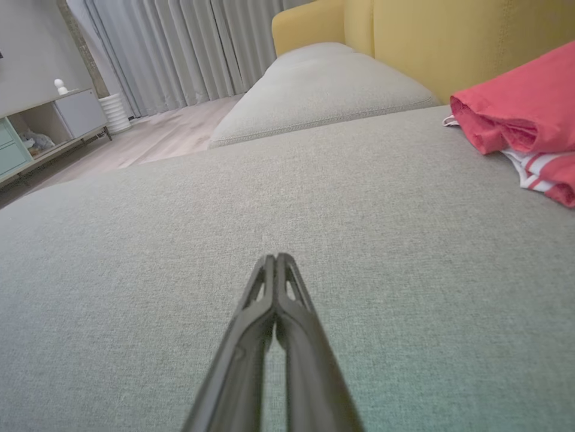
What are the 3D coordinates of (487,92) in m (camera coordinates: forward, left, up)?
(0.291, -0.187, 0.116)

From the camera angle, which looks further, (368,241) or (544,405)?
(368,241)

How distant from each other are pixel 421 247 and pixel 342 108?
0.533 m

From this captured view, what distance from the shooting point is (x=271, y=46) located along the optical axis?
133.77 inches

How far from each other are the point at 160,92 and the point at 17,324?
4067 millimetres

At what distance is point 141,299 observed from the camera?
204 millimetres

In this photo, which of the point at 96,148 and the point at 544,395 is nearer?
the point at 544,395

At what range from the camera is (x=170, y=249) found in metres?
0.241

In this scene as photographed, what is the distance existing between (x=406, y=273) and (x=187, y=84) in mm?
4022

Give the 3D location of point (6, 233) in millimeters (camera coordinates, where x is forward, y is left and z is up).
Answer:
(352, 361, -22)

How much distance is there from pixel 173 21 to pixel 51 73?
1402mm

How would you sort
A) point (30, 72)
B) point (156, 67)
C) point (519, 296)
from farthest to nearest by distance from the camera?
point (156, 67) → point (30, 72) → point (519, 296)

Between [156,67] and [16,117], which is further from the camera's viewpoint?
[156,67]

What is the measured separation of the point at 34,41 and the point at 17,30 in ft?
0.507

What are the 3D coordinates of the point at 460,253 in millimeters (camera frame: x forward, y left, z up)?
(184, -106, -23)

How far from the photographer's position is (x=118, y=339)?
0.182 metres

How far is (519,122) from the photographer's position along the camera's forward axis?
0.232 meters

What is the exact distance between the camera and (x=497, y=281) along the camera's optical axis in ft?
0.541

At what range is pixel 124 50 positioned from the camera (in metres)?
3.472

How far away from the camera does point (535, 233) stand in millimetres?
185

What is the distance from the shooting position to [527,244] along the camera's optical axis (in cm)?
18.1

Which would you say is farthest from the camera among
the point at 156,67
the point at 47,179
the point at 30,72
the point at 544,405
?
the point at 156,67

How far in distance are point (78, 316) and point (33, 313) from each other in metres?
0.049
